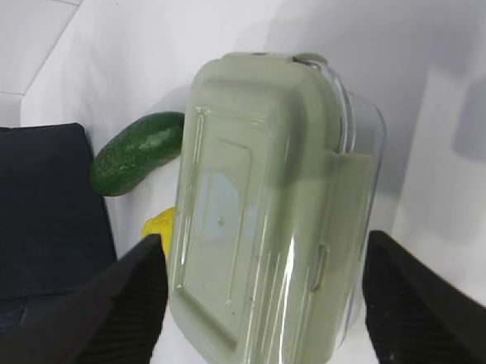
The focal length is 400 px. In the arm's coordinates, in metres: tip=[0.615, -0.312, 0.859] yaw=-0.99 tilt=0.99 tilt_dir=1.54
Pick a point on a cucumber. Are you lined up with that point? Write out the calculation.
Cucumber: at (150, 142)
Where the gripper would land if lowered vertically: (324, 252)
Offset right in the picture ≈ -0.185 m
Offset up in the picture ≈ 0.062 m
Picture right, in the arm's axes = (cos(yaw), sin(yaw)) = (cos(-0.99), sin(-0.99)) = (0.549, -0.836)
Picture up, in the arm's axes = (-sin(yaw), cos(yaw)) = (0.836, 0.549)
Move = offset right × picture right + offset up × picture up = -0.185 × (0.549, -0.836) + 0.062 × (0.836, 0.549) = (-0.050, 0.189) m
Goal = tip + move = (0.615, -0.312) + (-0.050, 0.189) = (0.565, -0.123) m
Distance to move = √((-0.050)² + 0.189²) = 0.196 m
Lined up (within 0.02 m)? 0.196 ≥ 0.02, so no
